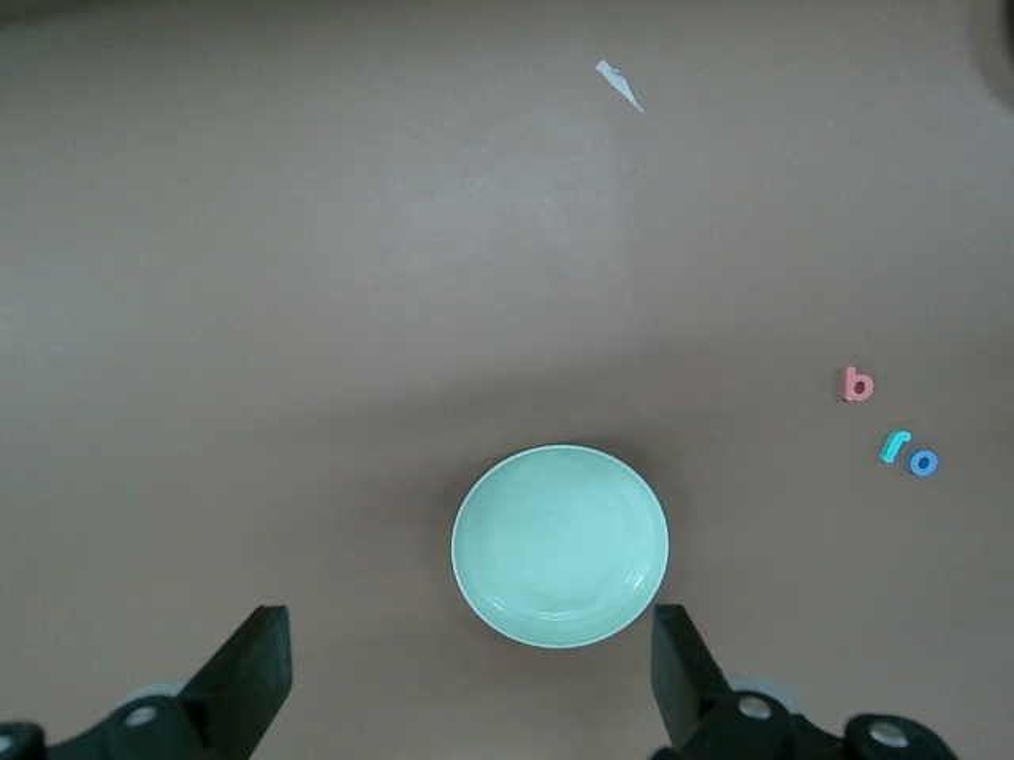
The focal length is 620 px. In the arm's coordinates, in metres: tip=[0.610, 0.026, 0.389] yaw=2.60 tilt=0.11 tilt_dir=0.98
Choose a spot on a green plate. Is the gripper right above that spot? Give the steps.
Green plate: pixel (561, 537)
Going straight down, the gripper lands at: (502, 367)
Gap right in the image ~ 0.052 m
Gap up in the image ~ -0.161 m
Image right, in the arm's axes = (cos(yaw), sin(yaw)) = (cos(2.60), sin(2.60)) = (-0.857, 0.516)
Image up, in the arm's axes = (-sin(yaw), cos(yaw)) = (-0.516, -0.857)
Move = gap right * image right + gap up * image up = 0.052 * (-0.857, 0.516) + (-0.161) * (-0.516, -0.857) = (0.039, 0.165) m
Goal = tip + move = (0.610, 0.026) + (0.039, 0.165) = (0.649, 0.191) m
Distance to move = sqrt(0.039**2 + 0.165**2) = 0.170 m
Lined up (within 0.02 m)? 0.170 >= 0.02, so no
